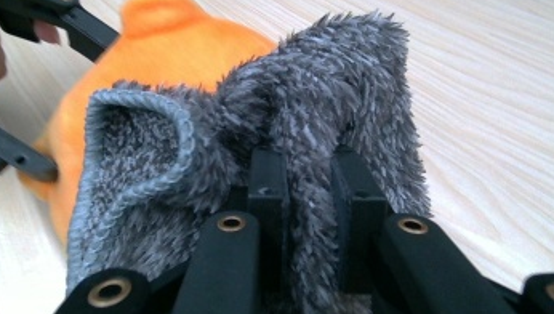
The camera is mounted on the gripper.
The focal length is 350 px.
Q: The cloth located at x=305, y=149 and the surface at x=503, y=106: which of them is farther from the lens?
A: surface at x=503, y=106
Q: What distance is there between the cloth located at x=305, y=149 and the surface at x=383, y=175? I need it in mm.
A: 28
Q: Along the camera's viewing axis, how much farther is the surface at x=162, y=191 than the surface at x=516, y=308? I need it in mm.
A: 28
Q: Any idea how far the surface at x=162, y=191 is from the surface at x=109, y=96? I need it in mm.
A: 30
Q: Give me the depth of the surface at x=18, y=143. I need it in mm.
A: 125
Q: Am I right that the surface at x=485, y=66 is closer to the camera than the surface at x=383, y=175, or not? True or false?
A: False
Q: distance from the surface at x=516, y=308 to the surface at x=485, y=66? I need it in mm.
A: 280
